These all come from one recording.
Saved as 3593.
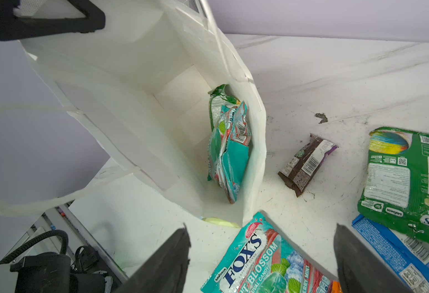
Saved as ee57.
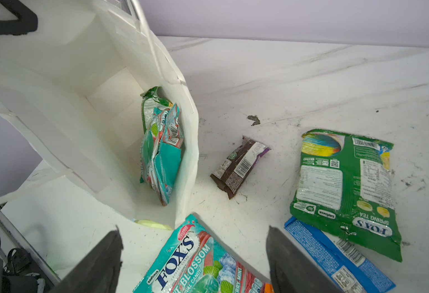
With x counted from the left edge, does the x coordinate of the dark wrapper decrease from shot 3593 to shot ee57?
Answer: yes
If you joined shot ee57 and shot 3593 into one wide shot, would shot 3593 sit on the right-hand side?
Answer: no
